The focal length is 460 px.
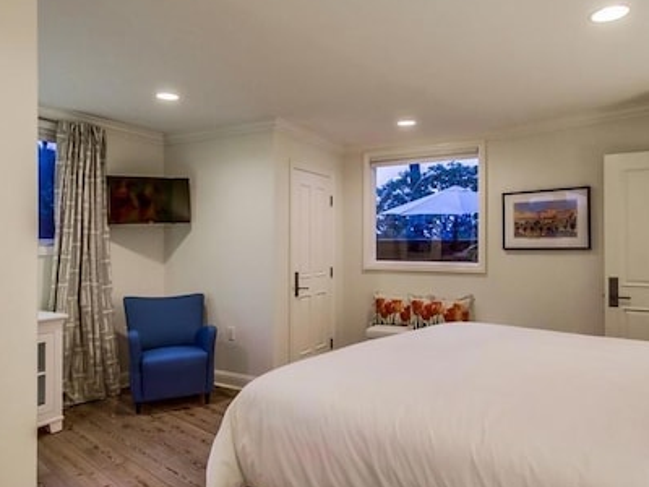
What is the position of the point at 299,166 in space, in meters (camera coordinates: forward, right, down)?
(4.30, -0.24, -0.72)

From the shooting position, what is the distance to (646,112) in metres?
3.59

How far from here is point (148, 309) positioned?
382 cm

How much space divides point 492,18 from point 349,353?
1.71 meters

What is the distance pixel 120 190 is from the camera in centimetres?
400

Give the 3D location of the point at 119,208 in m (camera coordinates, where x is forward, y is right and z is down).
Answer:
(3.99, -1.78, -0.30)

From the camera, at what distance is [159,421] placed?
3.28 metres

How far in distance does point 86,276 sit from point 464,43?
127 inches

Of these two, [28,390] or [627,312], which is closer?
[28,390]

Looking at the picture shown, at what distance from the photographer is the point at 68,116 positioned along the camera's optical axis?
3721 mm

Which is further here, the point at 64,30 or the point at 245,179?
the point at 245,179

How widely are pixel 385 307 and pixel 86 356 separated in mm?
2689

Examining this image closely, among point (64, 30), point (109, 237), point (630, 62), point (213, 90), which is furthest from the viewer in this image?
point (109, 237)

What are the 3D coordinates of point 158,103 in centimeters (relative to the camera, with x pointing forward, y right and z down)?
(349, -126, -106)

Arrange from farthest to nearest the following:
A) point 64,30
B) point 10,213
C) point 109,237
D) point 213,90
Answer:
point 109,237 > point 213,90 > point 64,30 > point 10,213

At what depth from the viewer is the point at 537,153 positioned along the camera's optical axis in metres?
4.08

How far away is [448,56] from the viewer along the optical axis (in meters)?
2.61

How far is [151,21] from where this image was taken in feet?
7.25

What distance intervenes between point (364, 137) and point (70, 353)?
321cm

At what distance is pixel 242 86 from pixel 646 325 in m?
3.38

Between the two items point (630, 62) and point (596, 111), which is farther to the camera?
point (596, 111)

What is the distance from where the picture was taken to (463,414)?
1417 millimetres

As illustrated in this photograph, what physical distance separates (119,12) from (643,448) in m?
2.53
